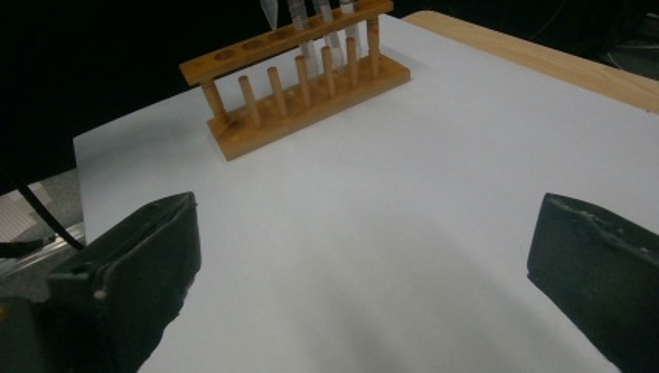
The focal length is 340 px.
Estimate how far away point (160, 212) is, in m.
0.075
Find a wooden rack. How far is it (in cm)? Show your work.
Location: (277, 114)
Opposite edges: (212, 109), (377, 45)
Size in pixels = √((377 − 212)² + (109 − 45)²) = 177 px
Actual size ≈ 20.2 cm
Depth = focal length × actual size / size in pixels = 340 × 20.2 / 177 = 38.8 cm
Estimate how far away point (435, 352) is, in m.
0.202
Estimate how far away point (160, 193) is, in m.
0.332
